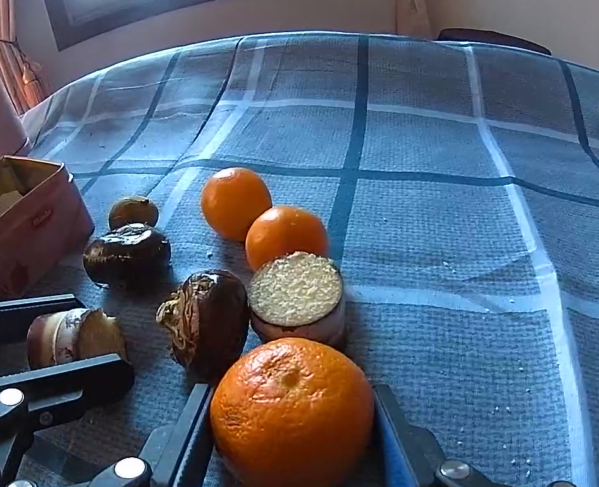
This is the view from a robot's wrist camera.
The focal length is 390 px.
Q: Which has more distance from the camera: point <537, 40> or point <249, 207>? Tell me briefly.
A: That's point <537, 40>.
Q: camera to point <319, 251> longer than camera to point <92, 187>?
A: nope
Q: Which has the larger distance to the camera, point <214, 331> or point <28, 19>? Tell me briefly.
A: The farther one is point <28, 19>.
Q: How far does point <537, 40> sit from point <92, 187>? (Unit: inches) A rough figure will do. Tell me briefly.
A: Approximately 93 in.
Q: Let me know the depth of point <40, 462>. (Unit: inches) A rough figure will do. Tell me briefly.
A: 4 in from the camera.
Q: how far away is point <214, 331> from point <28, 19>
(Unit: inches) A rough figure will do. Tell me briefly.
A: Roughly 48 in in a straight line.
